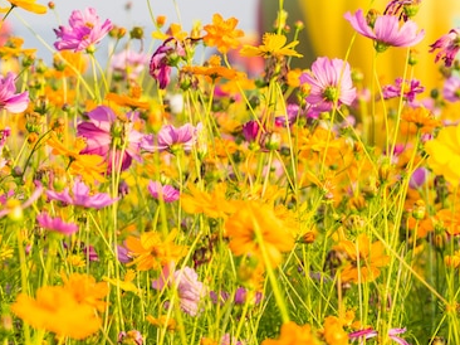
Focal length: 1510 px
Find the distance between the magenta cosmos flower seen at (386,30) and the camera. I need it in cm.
112.9
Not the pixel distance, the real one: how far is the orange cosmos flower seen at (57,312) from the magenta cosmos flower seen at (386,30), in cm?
32.1
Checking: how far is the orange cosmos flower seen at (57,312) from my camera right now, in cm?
100.7
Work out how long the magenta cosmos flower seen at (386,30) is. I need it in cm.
6.0
